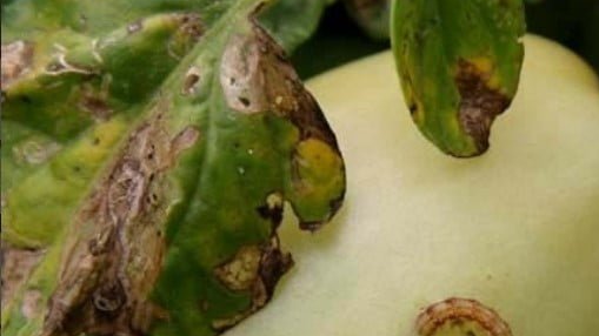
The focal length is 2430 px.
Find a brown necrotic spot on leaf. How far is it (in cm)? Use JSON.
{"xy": [288, 102], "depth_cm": 28.5}
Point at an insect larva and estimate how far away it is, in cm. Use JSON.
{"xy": [488, 328], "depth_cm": 28.2}
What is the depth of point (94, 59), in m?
0.296
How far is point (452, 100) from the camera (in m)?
0.287
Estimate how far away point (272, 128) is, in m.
0.284
